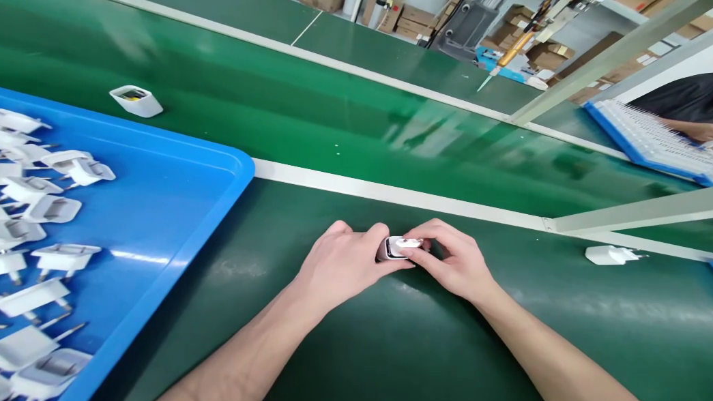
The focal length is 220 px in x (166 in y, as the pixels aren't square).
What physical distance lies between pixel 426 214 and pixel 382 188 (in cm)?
9.8

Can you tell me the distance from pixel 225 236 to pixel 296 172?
146 millimetres

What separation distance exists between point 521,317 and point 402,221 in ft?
0.66

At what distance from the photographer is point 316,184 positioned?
34.2 centimetres

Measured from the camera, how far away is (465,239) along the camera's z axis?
10.24 inches

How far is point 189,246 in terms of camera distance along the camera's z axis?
0.24 m

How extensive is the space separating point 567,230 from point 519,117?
17.56 inches

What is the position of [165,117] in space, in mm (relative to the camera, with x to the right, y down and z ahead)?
(-340, -197, 396)

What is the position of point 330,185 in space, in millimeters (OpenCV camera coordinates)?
(-40, -32, 347)

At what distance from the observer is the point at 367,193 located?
1.182 feet

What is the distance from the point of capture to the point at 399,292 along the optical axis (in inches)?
11.76

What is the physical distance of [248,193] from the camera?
0.31m

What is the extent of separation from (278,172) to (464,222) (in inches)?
13.09

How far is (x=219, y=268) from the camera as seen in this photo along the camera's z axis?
26.9cm

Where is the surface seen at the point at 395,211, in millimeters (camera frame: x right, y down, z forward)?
(64, 22, 363)

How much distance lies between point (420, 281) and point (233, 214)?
273 mm

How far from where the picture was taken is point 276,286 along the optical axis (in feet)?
0.89

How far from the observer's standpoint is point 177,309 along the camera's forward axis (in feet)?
0.81
